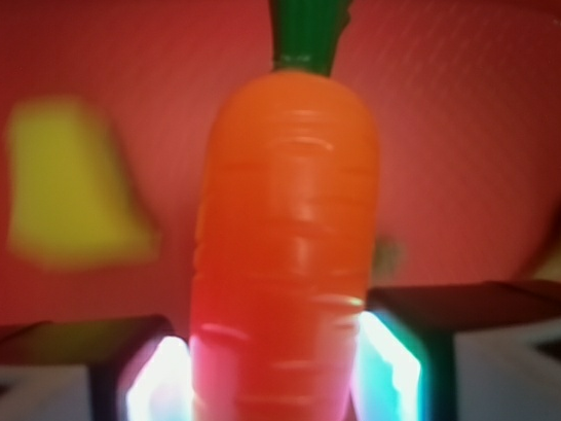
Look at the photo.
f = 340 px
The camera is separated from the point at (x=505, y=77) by 154 mm.
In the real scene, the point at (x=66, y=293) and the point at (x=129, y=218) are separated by 53 mm, point to point.
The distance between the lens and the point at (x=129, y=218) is 132 mm.
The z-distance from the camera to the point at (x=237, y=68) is 143 mm.
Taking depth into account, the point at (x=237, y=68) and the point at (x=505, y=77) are 125 mm apart.
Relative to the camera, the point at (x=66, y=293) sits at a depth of 146 mm.
